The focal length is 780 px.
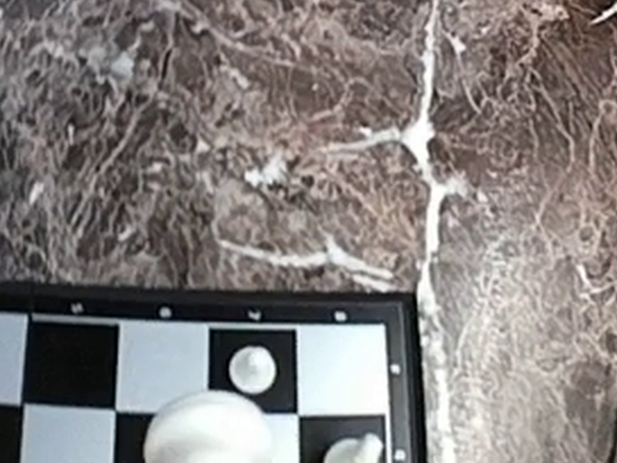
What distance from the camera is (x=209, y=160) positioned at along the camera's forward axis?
12.51 inches

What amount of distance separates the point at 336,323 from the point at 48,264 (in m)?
0.112

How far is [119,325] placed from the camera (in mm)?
270

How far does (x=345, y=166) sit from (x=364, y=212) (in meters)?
0.021

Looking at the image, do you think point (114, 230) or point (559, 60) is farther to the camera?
point (559, 60)

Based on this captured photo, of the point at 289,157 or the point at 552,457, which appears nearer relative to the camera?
the point at 552,457

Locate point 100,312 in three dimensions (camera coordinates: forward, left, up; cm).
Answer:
(27.0, 7.3, -2.9)

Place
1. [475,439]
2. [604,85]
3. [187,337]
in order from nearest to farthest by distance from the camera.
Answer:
1. [187,337]
2. [475,439]
3. [604,85]

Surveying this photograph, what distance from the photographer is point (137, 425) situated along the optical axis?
0.848ft

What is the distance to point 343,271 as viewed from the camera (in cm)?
31.0

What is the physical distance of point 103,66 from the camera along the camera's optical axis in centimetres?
32.5

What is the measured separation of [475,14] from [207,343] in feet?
0.696

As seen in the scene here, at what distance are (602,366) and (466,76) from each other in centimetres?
14.5

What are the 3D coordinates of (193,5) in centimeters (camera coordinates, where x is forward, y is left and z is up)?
(34.5, 5.2, 10.4)

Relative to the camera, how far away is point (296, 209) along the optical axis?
1.038 ft

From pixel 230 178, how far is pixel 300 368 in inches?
3.41

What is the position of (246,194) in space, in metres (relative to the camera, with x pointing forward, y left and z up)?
(0.315, 0.025, 0.015)

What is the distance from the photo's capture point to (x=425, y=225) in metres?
0.324

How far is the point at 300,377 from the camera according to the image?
275mm

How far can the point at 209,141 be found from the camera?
1.054ft

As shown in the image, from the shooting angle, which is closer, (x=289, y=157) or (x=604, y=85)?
(x=289, y=157)

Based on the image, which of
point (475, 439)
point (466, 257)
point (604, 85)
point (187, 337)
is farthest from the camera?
point (604, 85)

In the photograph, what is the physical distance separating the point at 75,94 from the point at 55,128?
0.060 feet
